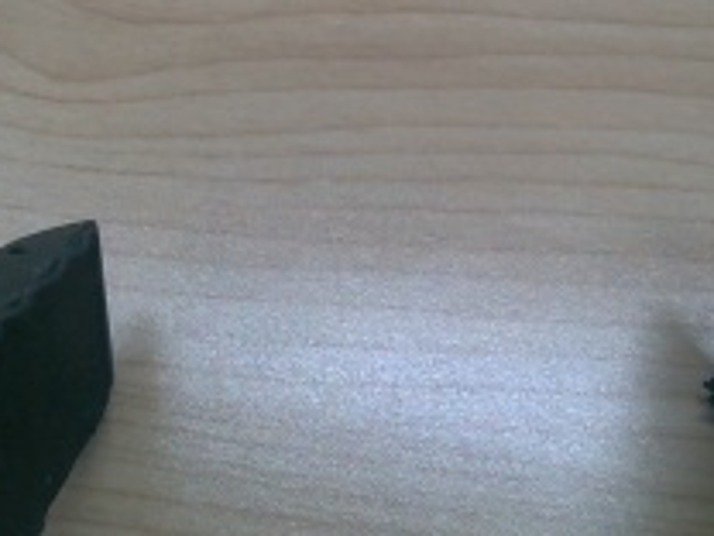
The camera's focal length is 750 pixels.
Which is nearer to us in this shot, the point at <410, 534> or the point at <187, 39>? The point at <410, 534>
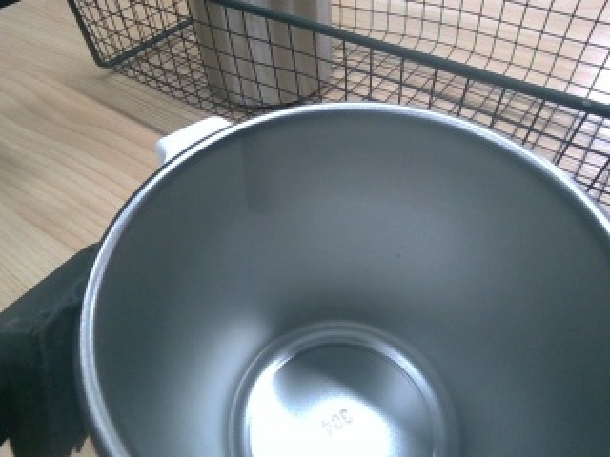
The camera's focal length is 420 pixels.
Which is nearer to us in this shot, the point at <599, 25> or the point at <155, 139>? The point at <155, 139>
